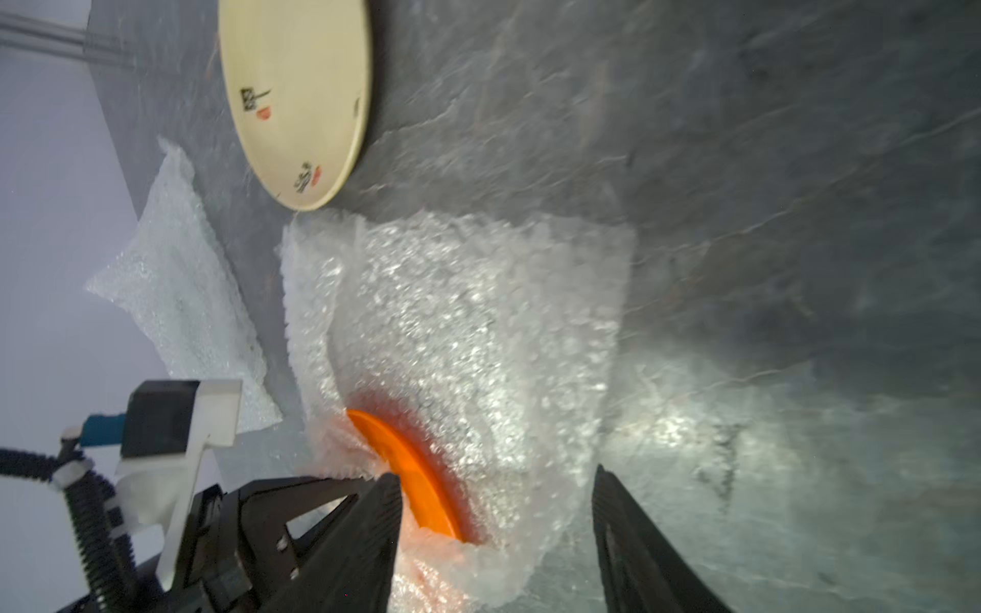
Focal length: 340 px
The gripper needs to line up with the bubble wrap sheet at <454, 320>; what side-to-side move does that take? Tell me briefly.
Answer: It's 1.9 centimetres to the left.
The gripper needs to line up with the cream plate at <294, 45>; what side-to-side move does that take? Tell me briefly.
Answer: It's 11.9 centimetres to the left.
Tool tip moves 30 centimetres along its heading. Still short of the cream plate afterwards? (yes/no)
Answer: no
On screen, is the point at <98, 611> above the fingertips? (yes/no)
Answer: No.
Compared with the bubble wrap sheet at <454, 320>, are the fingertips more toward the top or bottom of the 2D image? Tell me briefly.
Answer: The fingertips are closer to the bottom edge than the bubble wrap sheet at <454, 320>.
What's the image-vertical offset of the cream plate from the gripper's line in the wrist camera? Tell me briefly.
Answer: Nudge it 12.5 centimetres up.
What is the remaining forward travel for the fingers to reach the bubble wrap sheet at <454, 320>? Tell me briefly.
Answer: 9.5 centimetres more.
